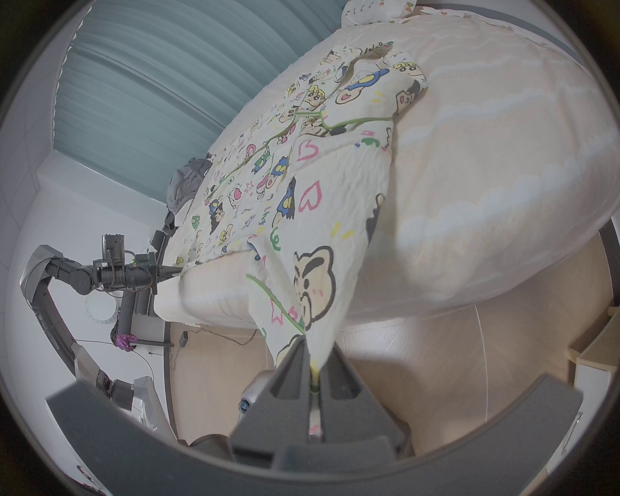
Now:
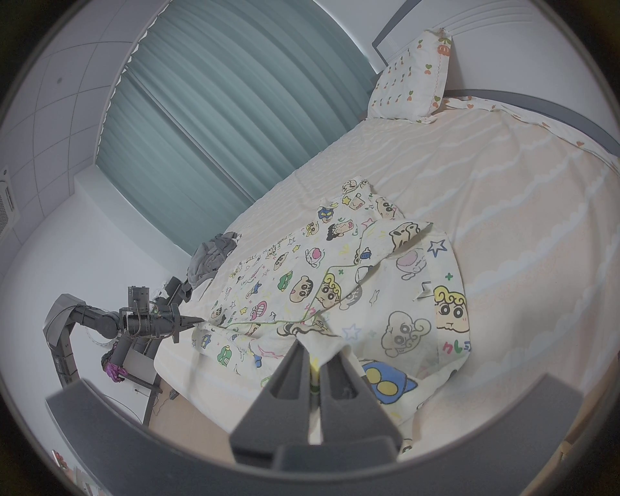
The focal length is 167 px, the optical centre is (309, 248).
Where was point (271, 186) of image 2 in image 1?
[242, 106]
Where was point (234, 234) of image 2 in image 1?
[209, 155]
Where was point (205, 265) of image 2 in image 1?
[183, 190]
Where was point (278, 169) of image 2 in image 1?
[247, 90]
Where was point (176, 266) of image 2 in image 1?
[157, 220]
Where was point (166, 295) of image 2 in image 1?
[154, 251]
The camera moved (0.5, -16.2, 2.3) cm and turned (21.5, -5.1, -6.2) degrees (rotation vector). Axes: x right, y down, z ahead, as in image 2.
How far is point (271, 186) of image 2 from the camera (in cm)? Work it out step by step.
In image 1: (242, 106)
Lens distortion: too large to triangulate
Estimated depth ≈ 164.1 cm
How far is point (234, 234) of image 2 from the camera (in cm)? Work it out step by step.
In image 1: (209, 155)
Lens distortion: too large to triangulate
Estimated depth ≈ 92.9 cm
